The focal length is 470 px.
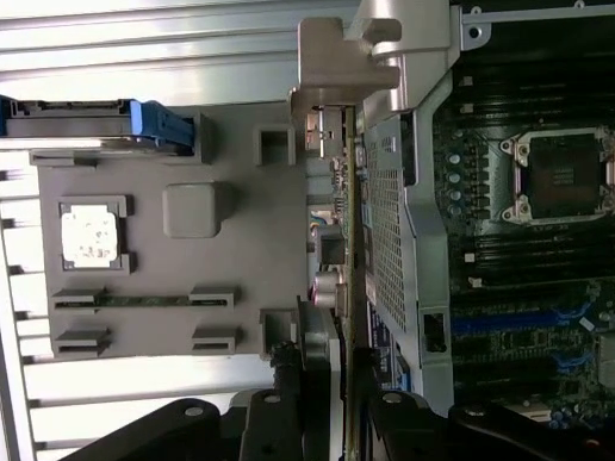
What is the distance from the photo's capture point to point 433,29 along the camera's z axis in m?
0.22

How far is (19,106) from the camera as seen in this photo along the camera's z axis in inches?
9.00

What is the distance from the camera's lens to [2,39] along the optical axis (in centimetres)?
37.1

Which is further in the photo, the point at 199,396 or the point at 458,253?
the point at 199,396

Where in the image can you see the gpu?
(337, 279)

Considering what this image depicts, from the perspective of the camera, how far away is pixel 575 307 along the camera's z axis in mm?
396

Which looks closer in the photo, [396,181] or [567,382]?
[396,181]

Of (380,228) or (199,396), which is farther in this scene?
(199,396)

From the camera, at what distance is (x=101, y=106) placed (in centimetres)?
23.1

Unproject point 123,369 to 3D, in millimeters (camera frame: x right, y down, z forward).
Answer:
(-160, 122, 406)

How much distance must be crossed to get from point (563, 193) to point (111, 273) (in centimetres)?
37.2

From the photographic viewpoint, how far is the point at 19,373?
1.324 feet

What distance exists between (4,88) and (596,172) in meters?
0.49

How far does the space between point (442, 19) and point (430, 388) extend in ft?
0.59

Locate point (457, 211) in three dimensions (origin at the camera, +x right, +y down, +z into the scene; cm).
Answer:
(12.0, -1.5, 37.7)

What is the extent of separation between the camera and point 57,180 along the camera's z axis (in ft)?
1.23

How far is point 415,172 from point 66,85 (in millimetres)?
300

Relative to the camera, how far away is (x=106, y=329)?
1.294 ft
